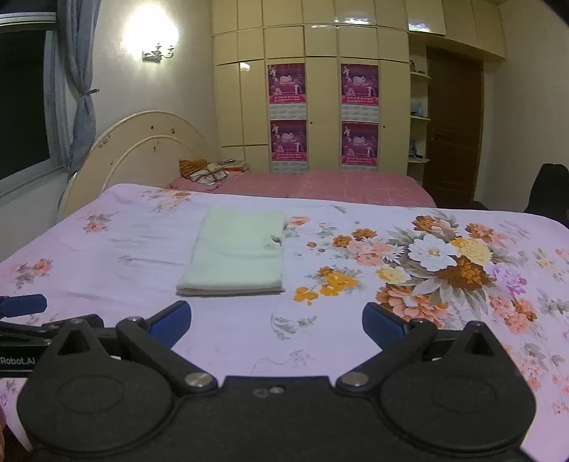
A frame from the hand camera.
how far the surface at (243, 27) from the surface at (399, 85)
1. 6.46 m
2. 2.70 m
3. 1.74 m
4. 4.17 m
3
how far behind the surface at (399, 85), depth-wise, is the surface at (220, 98)?
1. 0.84 m
2. 1.73 m
3. 3.55 m
4. 0.41 m
4
What's the distance from my viewpoint to the surface at (113, 88)?
1. 0.27 m
2. 1.22 m
3. 0.13 m
4. 0.58 m
2
Determine whether the surface at (334, 159) is positioned farther from the camera than the surface at (382, 274).
1. Yes
2. No
1
From where this photo was taken, how far away is the surface at (92, 222)?
1. 1.03 m
2. 1.64 m
3. 0.40 m
4. 0.64 m
4
camera to the surface at (243, 27) distance pls
1. 0.80 m
2. 1.30 m
3. 2.12 m
4. 0.49 m
3
How far is it from the surface at (334, 159) over to the surface at (382, 274)?
1. 3.79 m
2. 2.41 m
2
Could you work out the distance between the surface at (113, 88) and the surface at (92, 222)?
1. 1.73 m
2. 1.20 m
2
